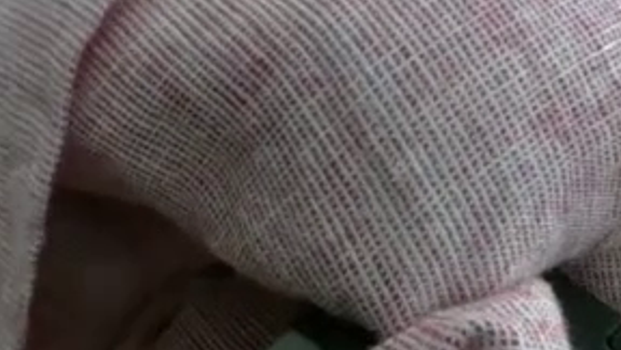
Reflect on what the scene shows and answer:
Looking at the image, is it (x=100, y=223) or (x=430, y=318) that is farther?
(x=100, y=223)

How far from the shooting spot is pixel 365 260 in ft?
0.244

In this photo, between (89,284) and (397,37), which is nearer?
(397,37)

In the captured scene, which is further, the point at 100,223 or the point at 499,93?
the point at 100,223

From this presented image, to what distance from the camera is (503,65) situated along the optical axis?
77mm

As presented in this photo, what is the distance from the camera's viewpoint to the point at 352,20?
0.254 ft

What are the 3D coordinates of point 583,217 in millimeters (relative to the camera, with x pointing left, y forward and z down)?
(-32, 80, 5)

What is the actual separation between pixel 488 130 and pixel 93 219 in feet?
0.180

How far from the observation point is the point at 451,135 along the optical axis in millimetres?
75

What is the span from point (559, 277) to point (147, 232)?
0.055 metres

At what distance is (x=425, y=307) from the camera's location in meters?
0.073

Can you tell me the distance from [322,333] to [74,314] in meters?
0.047

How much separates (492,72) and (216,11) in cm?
3.2

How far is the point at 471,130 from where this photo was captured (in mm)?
75

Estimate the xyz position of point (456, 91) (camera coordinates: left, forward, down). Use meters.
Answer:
(-0.016, 0.076, -0.009)

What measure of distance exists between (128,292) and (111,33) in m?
0.037

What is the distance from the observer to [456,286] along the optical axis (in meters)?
0.074

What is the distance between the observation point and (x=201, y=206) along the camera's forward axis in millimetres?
85

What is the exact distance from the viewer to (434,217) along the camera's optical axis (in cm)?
7.4

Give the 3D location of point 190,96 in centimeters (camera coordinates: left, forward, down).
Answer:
(1.3, 8.1, -0.9)
